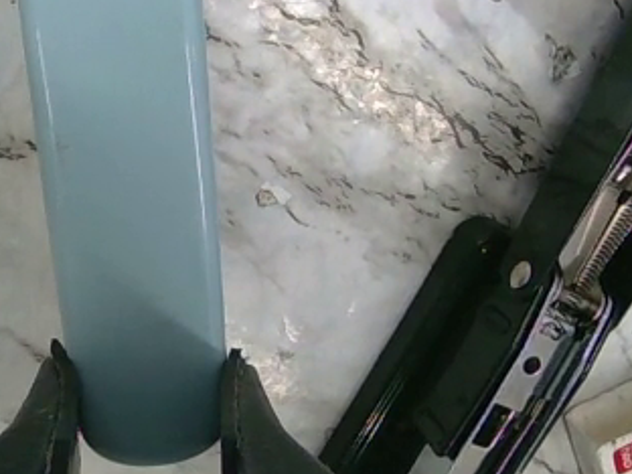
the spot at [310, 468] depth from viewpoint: 9.2 cm
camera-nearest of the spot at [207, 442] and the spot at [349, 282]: the spot at [207, 442]
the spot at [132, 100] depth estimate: 11.7 cm
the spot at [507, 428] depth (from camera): 17.4 cm
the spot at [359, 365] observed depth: 19.2 cm
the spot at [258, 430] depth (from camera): 10.4 cm
